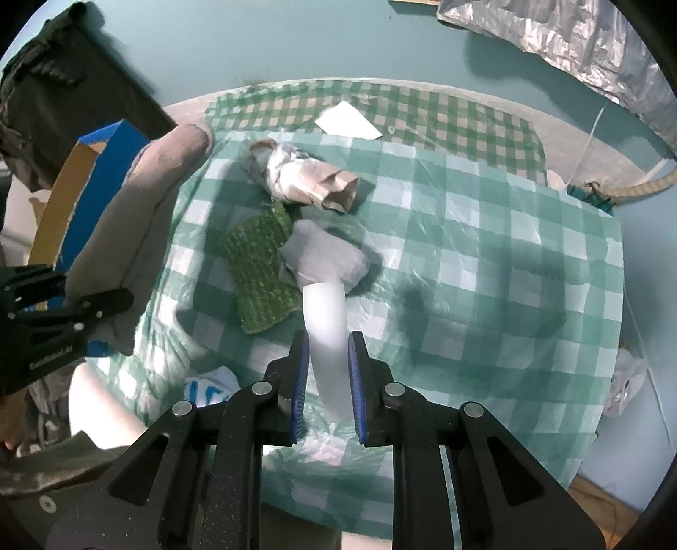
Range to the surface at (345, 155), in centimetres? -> 25.0cm
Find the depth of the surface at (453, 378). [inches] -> 7.2in
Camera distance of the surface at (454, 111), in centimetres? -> 58.8cm
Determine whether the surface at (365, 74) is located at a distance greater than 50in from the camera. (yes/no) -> no
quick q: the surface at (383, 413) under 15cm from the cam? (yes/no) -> yes
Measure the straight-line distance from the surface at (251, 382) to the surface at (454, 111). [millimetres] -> 809mm
